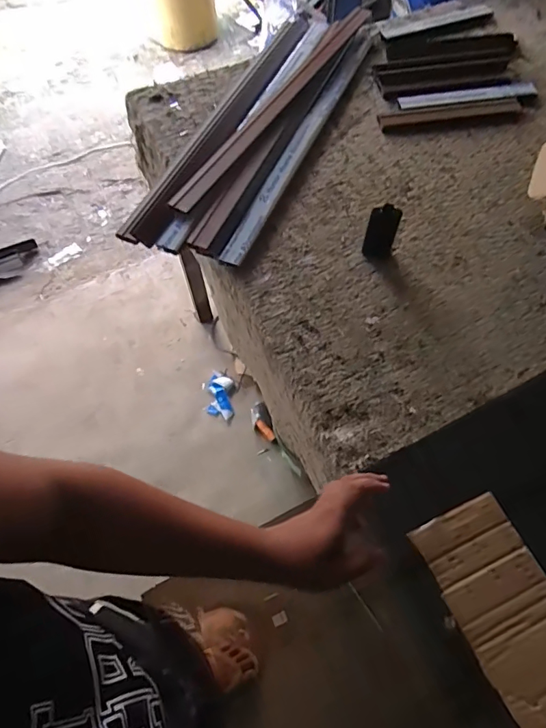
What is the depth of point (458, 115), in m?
0.905
